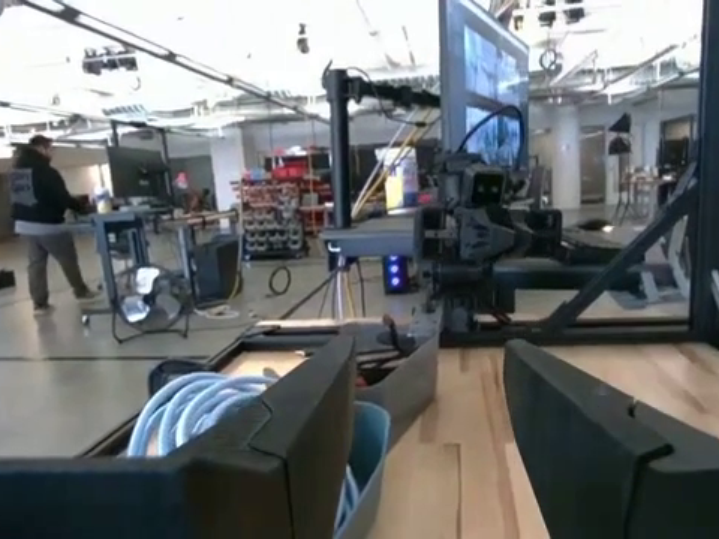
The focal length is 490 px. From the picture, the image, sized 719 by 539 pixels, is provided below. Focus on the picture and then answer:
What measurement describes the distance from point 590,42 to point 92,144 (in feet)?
13.987

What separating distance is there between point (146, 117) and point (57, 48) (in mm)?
797

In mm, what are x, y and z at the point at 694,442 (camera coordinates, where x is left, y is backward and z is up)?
(-43, -59, -22)

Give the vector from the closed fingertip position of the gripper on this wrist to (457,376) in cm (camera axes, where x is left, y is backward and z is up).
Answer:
(-8.1, -36.7, -8.6)

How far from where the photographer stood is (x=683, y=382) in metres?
0.490

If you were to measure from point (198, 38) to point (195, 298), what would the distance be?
2101 millimetres

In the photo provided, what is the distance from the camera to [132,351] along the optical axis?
2.851 metres

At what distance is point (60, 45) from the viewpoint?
406.7 cm

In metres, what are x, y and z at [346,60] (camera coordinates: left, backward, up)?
(0.104, -4.127, 1.769)

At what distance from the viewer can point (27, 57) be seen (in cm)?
414.3

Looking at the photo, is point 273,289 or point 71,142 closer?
point 273,289

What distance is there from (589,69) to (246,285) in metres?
3.162

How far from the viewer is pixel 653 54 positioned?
11.850ft

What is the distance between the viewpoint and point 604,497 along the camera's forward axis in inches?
2.52

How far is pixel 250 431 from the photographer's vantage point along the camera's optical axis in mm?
66

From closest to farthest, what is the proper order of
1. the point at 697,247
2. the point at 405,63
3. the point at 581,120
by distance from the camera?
the point at 697,247 → the point at 581,120 → the point at 405,63

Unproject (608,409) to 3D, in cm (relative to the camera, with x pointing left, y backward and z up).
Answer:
(-3.7, -6.9, -2.1)

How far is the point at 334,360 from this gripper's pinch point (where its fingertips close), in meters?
0.026

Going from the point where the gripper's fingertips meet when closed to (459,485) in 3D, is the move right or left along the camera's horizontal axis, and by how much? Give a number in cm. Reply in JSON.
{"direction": "right", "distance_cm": 5.4}

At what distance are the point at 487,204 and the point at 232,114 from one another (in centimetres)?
423.9

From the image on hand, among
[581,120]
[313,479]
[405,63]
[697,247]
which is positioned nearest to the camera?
[313,479]

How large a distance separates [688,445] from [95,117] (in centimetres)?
516.1

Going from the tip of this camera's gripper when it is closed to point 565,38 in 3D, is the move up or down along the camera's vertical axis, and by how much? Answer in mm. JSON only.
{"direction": "up", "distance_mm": 1817}

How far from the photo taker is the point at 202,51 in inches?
159.07

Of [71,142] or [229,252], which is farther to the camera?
[71,142]

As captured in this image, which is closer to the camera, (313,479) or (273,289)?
(313,479)

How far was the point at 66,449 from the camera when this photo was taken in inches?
77.67
